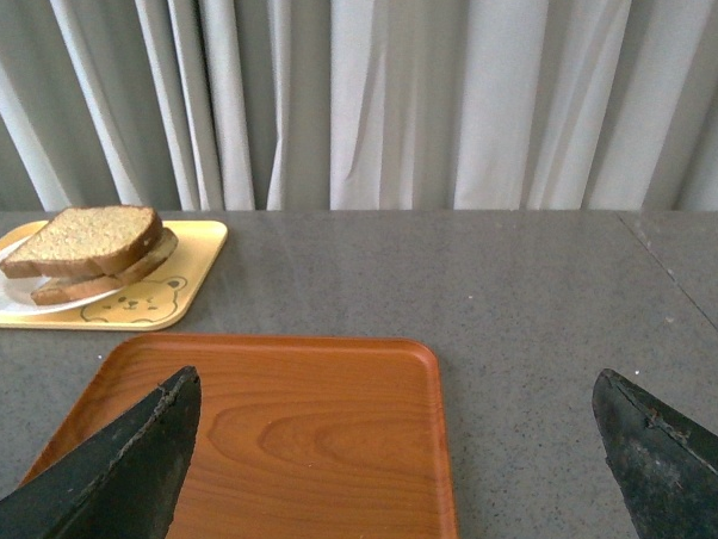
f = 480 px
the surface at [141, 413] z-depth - 81 mm
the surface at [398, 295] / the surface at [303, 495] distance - 253 mm
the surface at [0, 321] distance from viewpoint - 504 mm
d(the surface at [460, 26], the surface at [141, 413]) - 624 mm
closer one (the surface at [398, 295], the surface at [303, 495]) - the surface at [303, 495]
